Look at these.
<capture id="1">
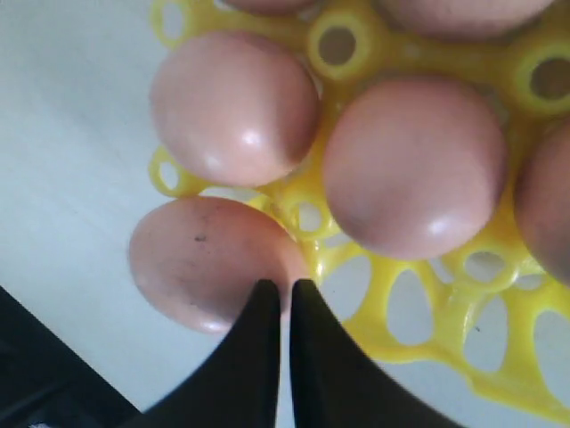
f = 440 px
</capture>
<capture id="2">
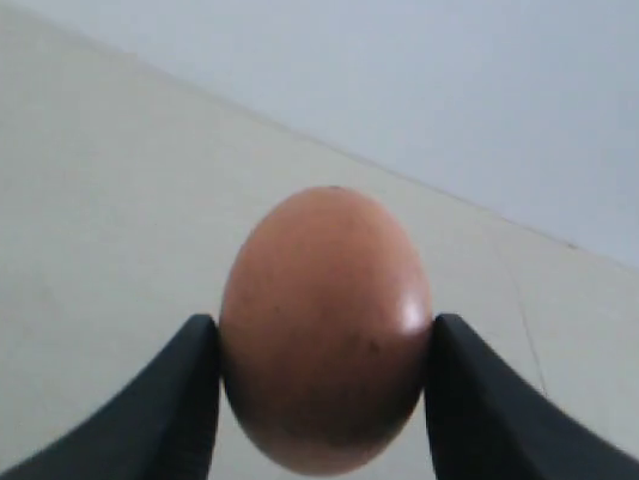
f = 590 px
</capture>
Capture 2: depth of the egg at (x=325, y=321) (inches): 4.1
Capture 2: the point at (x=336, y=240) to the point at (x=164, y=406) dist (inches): 1.7
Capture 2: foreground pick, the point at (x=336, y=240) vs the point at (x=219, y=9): point at (x=336, y=240)
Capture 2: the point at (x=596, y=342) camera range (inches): 23.7
